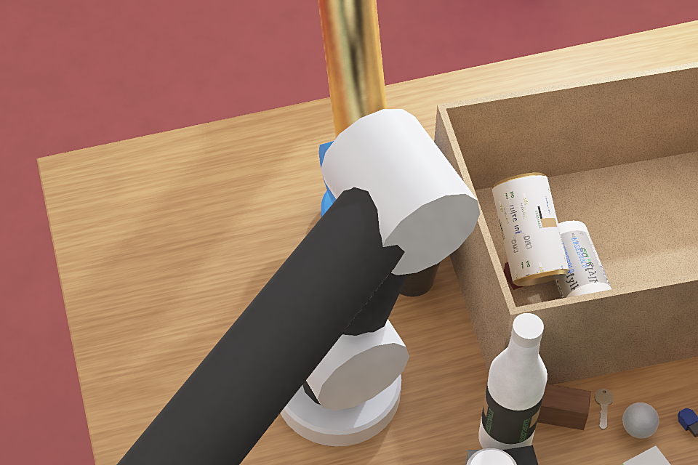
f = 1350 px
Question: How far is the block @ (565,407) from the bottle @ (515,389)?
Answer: around 0.14 meters

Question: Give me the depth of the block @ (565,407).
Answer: around 1.49 meters

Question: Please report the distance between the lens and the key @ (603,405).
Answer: around 1.53 meters

